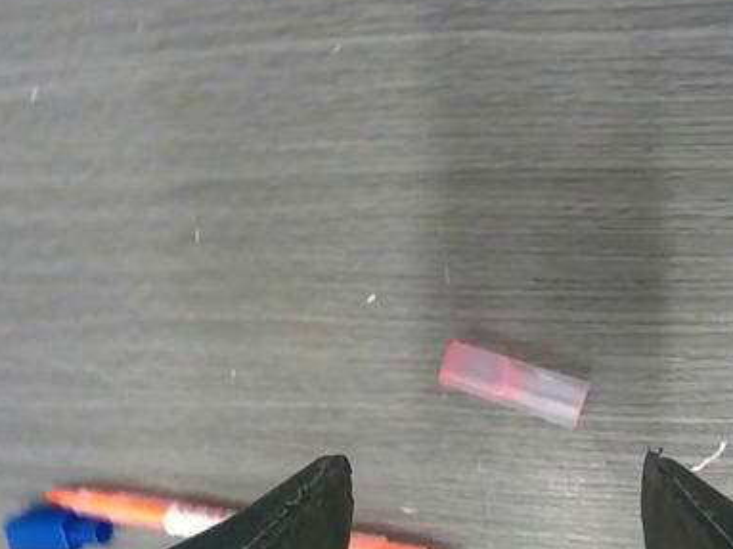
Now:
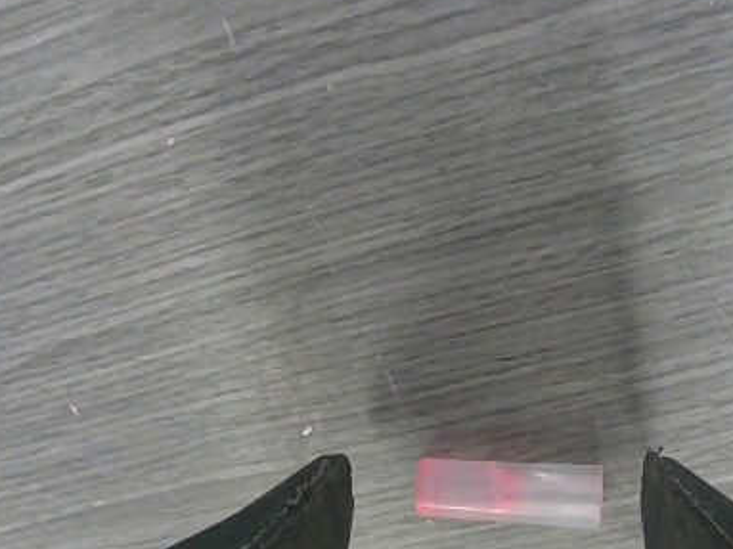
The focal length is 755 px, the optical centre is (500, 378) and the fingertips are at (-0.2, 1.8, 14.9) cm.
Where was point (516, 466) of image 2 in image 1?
[523, 365]
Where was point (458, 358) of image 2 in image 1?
[502, 270]
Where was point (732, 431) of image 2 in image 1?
[696, 382]
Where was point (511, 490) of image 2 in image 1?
[515, 383]
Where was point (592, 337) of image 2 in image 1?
[608, 280]
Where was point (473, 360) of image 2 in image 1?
[513, 275]
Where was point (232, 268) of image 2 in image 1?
[352, 157]
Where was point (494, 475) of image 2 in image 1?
[505, 368]
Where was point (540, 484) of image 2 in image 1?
[538, 383]
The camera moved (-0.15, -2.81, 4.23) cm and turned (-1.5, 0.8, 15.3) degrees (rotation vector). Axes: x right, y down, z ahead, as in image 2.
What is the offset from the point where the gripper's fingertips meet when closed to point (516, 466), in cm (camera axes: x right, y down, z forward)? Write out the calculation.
Same point in image 1: (523, 365)
Lens distortion: small
Without the rotation = (523, 365) rotated by (1.5, -0.8, -15.3) degrees = (506, 341)
Parallax in y = 341 − 466 = -125 px
Pixels from centre = 341 − 378 = -37 px
Depth = (focal length × move down − pixels from centre × move ahead) / parallax = (755 × (-2.81) − (-37) × 4.23) / (-125) = (-2121.55 − (-156.51)) / (-125) = -1965.04 / (-125) = 15.7 cm
Right of the camera = (x − centre x) × depth / focal length = (516 − 500) × 15.7 / 755 = 0.3 cm
Down from the camera = (y − centre y) × depth / focal length = (466 − 378) × 15.7 / 755 = 1.8 cm
From the fingertips = (right, down, depth) − fingertips = (0.3, 1.8, 15.7) − (-0.2, 1.8, 14.9) = (0.5, 0.0, 0.8) cm
Between the fingers? yes
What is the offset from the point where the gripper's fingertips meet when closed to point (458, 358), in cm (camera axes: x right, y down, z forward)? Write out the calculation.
Same point in image 1: (502, 270)
Lens distortion: small
Without the rotation = (502, 270) rotated by (1.5, -0.8, -15.3) degrees = (460, 255)
Parallax in y = 255 − 358 = -103 px
Pixels from centre = 255 − 378 = -123 px
Depth = (focal length × move down − pixels from centre × move ahead) / parallax = (755 × (-2.81) − (-123) × 4.23) / (-103) = (-2121.55 − (-520.29)) / (-103) = -1601.26 / (-103) = 15.5 cm
Right of the camera = (x − centre x) × depth / focal length = (458 − 500) × 15.5 / 755 = -0.9 cm
Down from the camera = (y − centre y) × depth / focal length = (358 − 378) × 15.5 / 755 = -0.4 cm
From the fingertips = (right, down, depth) − fingertips = (-0.9, -0.4, 15.5) − (-0.2, 1.8, 14.9) = (-0.7, -2.2, 0.6) cm
Between the fingers? no
